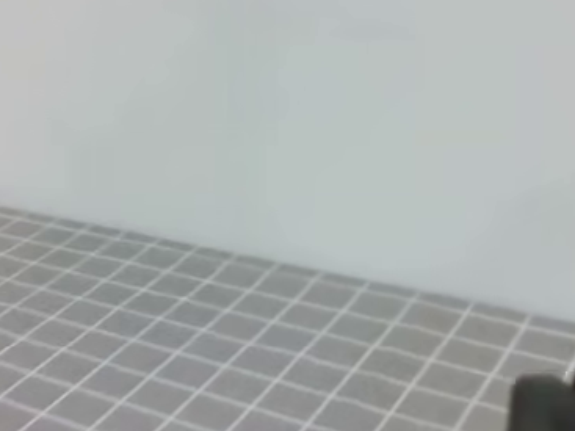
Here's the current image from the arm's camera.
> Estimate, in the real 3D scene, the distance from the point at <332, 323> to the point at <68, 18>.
I get 0.397 metres.
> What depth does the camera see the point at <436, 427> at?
Approximately 0.692 metres.
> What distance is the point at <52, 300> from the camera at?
About 0.898 metres.
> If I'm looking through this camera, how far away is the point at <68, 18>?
Its depth is about 0.930 metres.
